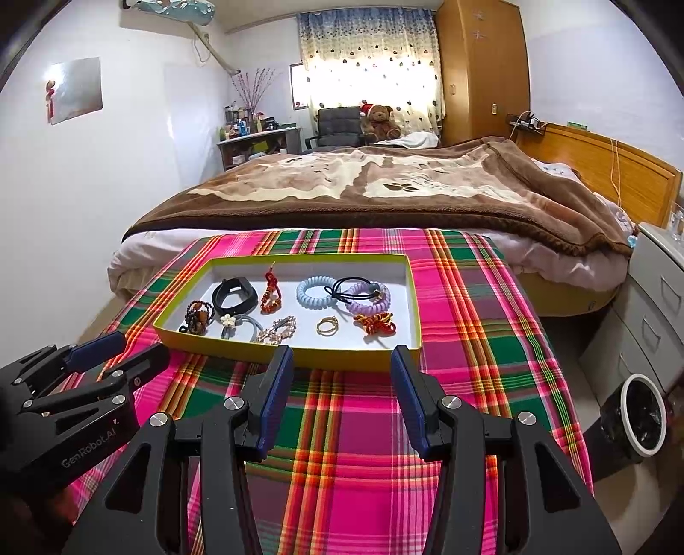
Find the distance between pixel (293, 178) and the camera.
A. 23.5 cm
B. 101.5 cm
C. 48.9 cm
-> B
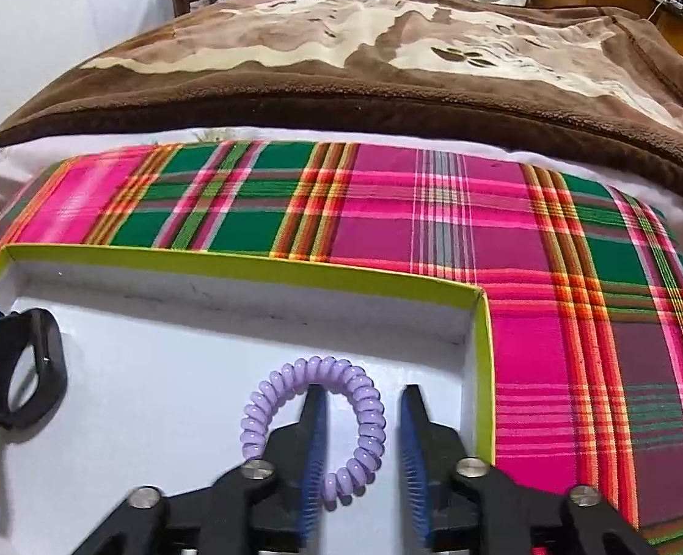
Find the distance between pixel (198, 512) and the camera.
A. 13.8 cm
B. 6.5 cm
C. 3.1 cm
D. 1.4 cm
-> B
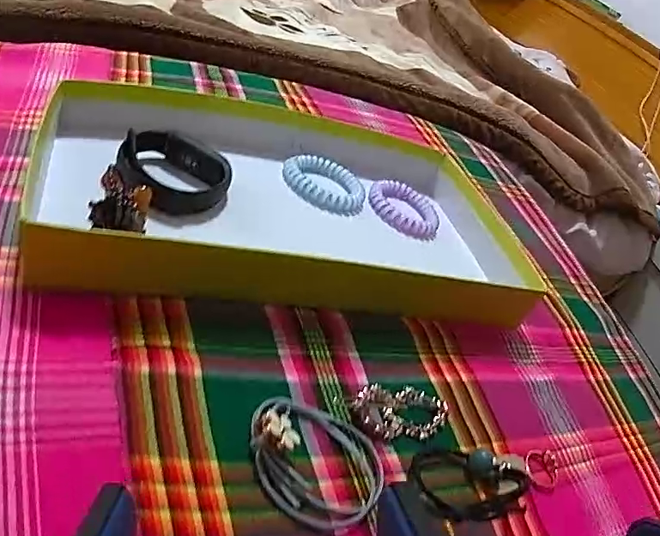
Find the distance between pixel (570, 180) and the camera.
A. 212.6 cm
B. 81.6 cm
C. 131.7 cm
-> B
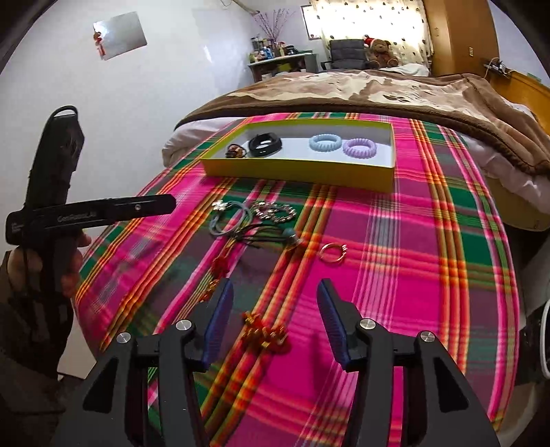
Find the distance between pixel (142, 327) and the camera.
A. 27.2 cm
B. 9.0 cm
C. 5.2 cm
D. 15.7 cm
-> D
